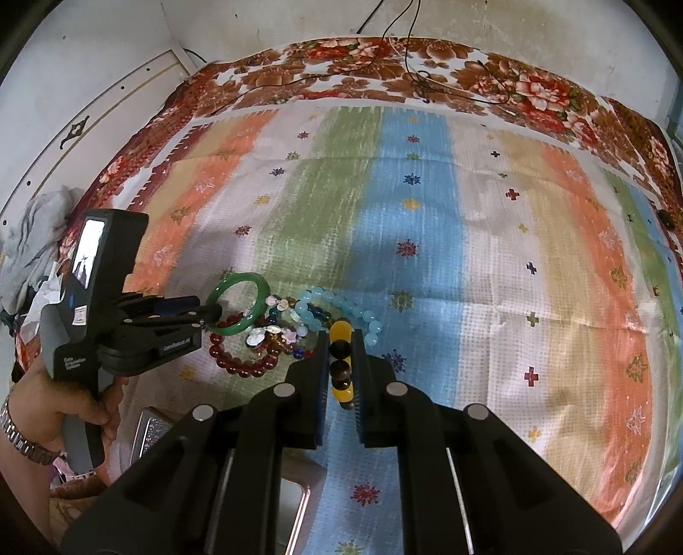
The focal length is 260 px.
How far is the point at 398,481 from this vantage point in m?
0.158

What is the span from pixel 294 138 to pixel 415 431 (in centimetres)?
45.8

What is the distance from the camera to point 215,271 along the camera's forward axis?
0.281 meters

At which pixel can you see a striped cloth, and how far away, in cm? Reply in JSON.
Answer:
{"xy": [427, 238], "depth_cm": 26.8}

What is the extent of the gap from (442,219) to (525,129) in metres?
0.392

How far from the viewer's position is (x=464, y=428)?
0.199 feet

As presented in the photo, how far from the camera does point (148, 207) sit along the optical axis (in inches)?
14.74

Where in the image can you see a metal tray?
[294,503]

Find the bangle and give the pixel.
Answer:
(241,306)

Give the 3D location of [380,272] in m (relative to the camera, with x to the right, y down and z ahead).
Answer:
(0.038, -0.004, 0.259)

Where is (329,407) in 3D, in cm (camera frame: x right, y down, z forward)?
(-1.0, 11.0, 20.1)

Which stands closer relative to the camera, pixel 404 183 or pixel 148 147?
pixel 404 183

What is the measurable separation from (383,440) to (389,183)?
31.0 centimetres

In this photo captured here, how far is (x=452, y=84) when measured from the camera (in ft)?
1.636

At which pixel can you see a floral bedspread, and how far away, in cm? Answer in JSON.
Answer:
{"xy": [427, 63], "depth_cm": 53.2}

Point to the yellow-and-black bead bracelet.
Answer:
[342, 363]

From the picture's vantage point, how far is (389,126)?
1.306ft

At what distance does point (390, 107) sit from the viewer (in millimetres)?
437

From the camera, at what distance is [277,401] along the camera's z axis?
7.3 centimetres

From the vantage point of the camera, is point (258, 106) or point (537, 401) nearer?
point (537, 401)

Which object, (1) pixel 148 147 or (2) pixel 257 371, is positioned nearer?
(2) pixel 257 371

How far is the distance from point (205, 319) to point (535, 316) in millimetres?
322
